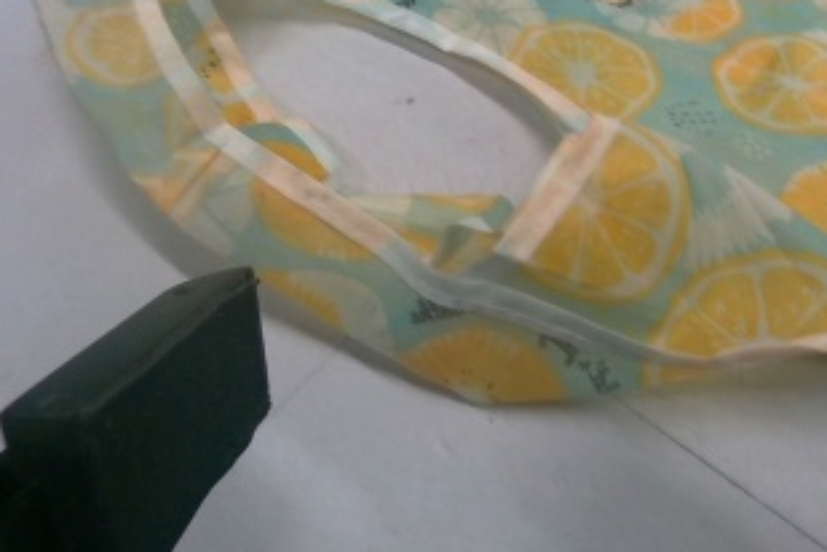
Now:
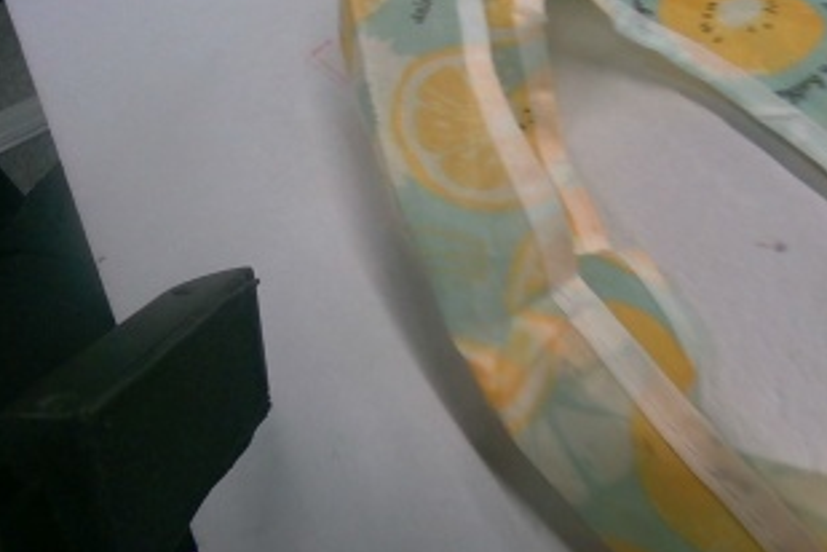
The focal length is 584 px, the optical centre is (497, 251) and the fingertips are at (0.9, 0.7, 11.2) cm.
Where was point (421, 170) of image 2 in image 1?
[91, 72]
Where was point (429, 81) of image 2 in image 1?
[101, 23]
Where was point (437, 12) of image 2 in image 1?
out of view
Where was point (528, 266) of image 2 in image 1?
[177, 116]
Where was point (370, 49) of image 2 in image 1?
[46, 4]
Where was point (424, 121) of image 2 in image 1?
[95, 45]
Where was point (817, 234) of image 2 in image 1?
[435, 87]
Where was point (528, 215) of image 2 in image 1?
[173, 83]
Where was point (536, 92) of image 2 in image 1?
[214, 35]
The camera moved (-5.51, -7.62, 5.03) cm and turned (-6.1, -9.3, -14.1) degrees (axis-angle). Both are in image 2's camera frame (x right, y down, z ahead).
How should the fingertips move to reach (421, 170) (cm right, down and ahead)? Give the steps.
In image 1: (91, 72)
Lens distortion: small
Corrected for the turn = (91, 72) rotated by (6.1, 9.3, 14.1) degrees = (262, -59)
Parallax in y = -59 - 170 = -229 px
Pixels from centre = -59 - 251 = -310 px
Depth = (focal length × move down - pixels from centre × move ahead) / parallax = (584 × (-7.62) - (-310) × 5.03) / (-229) = (-4450.08 - (-1559.3)) / (-229) = -2890.78 / (-229) = 12.6 cm
Right of the camera = (x - centre x) × depth / focal length = (421 - 497) × 12.6 / 584 = -1.6 cm
Down from the camera = (y - centre y) × depth / focal length = (170 - 251) × 12.6 / 584 = -1.7 cm
From the fingertips = (right, down, depth) - fingertips = (-1.6, -1.7, 12.6) - (0.9, 0.7, 11.2) = (-2.5, -2.4, 1.4) cm
If I closed now, would that point be between the fingertips? no
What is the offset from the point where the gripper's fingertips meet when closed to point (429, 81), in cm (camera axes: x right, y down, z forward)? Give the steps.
In image 1: (101, 23)
Lens distortion: small
Corrected for the turn = (101, 23) rotated by (6.1, 9.3, 14.1) degrees = (279, -106)
Parallax in y = -106 - 81 = -187 px
Pixels from centre = -106 - 251 = -357 px
Depth = (focal length × move down - pixels from centre × move ahead) / parallax = (584 × (-7.62) - (-357) × 5.03) / (-187) = (-4450.08 - (-1795.71)) / (-187) = -2654.37 / (-187) = 14.2 cm
Right of the camera = (x - centre x) × depth / focal length = (429 - 497) × 14.2 / 584 = -1.7 cm
Down from the camera = (y - centre y) × depth / focal length = (81 - 251) × 14.2 / 584 = -4.1 cm
From the fingertips = (right, down, depth) - fingertips = (-1.7, -4.1, 14.2) - (0.9, 0.7, 11.2) = (-2.6, -4.8, 3.0) cm
If I closed now, would that point be between the fingertips? no
